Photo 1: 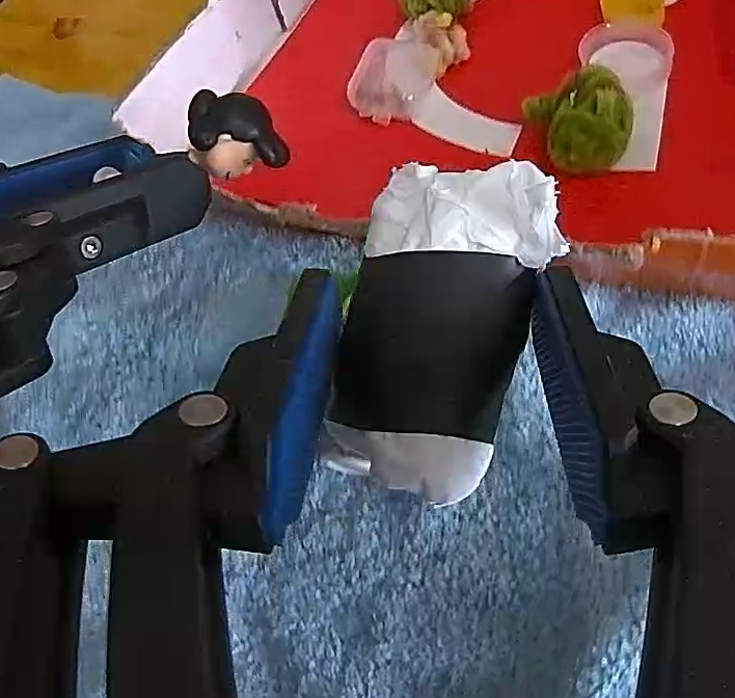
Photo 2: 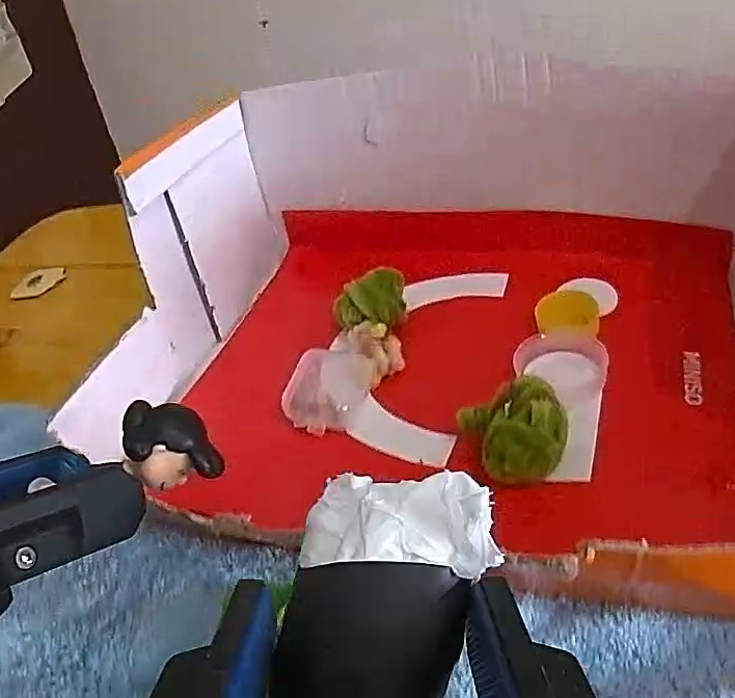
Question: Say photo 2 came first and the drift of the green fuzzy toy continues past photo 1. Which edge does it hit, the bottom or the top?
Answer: the top

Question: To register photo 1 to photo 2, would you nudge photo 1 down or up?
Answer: down

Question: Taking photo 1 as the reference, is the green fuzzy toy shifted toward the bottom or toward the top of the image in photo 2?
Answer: toward the bottom

